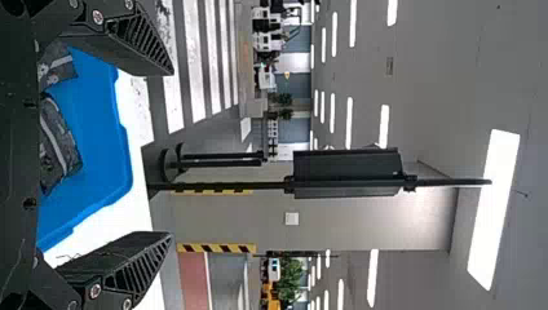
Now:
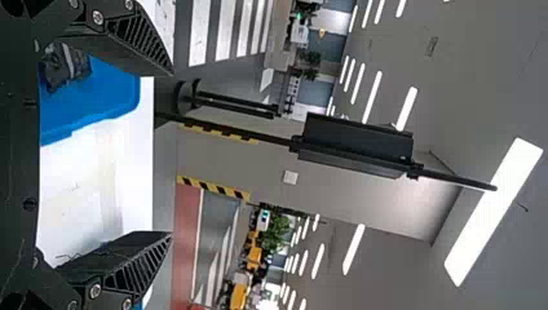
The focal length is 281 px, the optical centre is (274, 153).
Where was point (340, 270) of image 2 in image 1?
[366, 304]
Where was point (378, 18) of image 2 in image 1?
[334, 51]
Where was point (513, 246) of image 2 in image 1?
[527, 234]
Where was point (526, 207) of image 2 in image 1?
[525, 192]
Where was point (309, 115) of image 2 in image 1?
[295, 154]
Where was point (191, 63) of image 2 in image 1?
[171, 131]
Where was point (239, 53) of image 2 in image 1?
[215, 110]
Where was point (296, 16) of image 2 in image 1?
[260, 65]
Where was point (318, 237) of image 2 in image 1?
[334, 273]
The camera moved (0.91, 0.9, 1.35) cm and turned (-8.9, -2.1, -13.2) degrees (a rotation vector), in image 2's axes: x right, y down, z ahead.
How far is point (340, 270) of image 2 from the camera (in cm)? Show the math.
Same point in image 1: (366, 304)
Lens distortion: small
Without the rotation = (366, 304) rotated by (8.9, 2.1, 13.2) degrees = (340, 270)
Parallax in x = 340 - 340 = 0 px, too small to triangulate
Depth ≈ 561.9 cm
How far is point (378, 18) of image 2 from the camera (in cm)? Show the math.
Same point in image 1: (334, 51)
Lens distortion: small
Without the rotation = (334, 51) rotated by (8.9, 2.1, 13.2) degrees = (378, 17)
Parallax in y = 17 - 18 = -1 px, too small to triangulate
Depth ≈ 782.8 cm
